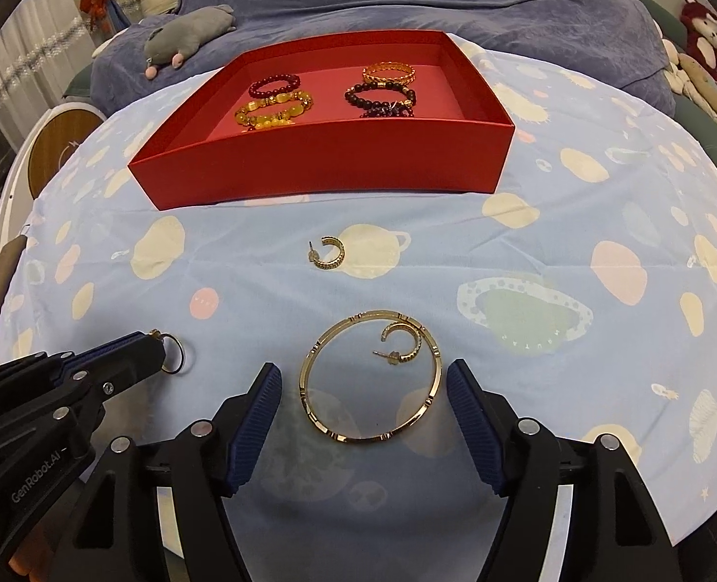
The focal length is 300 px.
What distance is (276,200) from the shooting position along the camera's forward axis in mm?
177

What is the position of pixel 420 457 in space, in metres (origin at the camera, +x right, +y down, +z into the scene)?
(0.024, 0.065, 0.104)

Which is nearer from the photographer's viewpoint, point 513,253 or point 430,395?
point 430,395

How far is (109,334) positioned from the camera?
0.482ft

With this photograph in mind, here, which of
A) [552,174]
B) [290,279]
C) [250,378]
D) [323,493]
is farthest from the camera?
[552,174]

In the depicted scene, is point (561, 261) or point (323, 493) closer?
point (323, 493)

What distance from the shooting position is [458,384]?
102 millimetres

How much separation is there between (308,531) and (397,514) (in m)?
0.037

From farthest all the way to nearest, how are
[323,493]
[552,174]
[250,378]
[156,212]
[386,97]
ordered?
[386,97], [156,212], [552,174], [250,378], [323,493]

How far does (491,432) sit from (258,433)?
72 millimetres

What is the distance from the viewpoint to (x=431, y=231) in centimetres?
15.4

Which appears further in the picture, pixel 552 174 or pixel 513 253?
pixel 552 174

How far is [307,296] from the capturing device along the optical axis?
0.144 meters

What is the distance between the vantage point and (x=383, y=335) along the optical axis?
0.130 metres

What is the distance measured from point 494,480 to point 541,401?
0.062 meters

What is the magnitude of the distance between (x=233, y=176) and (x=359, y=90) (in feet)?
0.551

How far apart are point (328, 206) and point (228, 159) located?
0.067 meters

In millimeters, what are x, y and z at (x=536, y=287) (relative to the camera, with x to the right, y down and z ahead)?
(89, -2, 132)

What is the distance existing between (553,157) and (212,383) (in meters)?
0.269

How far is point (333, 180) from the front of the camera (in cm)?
16.6

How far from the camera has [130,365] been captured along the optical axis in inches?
3.93

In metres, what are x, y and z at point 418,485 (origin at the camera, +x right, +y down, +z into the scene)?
(0.023, 0.075, 0.098)

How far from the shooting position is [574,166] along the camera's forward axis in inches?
6.90
